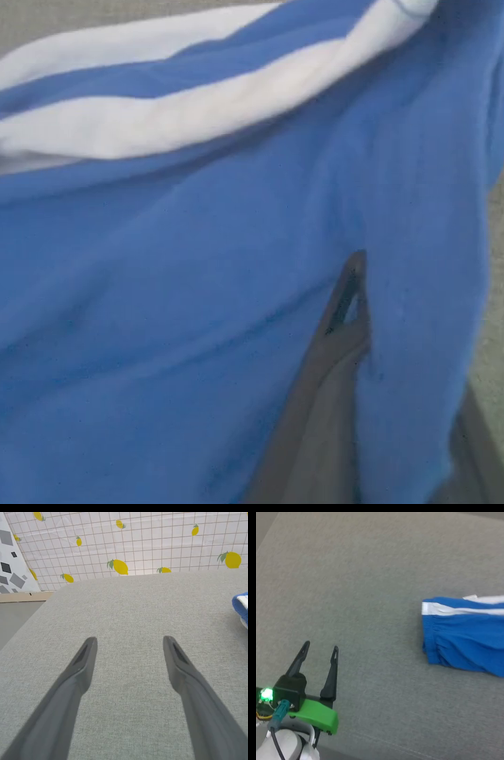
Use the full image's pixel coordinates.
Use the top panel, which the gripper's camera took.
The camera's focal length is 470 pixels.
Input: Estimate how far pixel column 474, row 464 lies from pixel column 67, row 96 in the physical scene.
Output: 15.8 cm
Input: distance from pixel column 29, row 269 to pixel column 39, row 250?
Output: 0.7 cm
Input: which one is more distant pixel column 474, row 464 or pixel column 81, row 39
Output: pixel column 81, row 39
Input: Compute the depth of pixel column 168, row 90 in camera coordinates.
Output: 15.0 cm
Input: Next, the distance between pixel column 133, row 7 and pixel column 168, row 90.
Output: 4.5 cm
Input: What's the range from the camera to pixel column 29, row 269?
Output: 17.0 cm
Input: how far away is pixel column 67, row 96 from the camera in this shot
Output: 16.4 cm
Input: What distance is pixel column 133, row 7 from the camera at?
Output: 17.1 cm
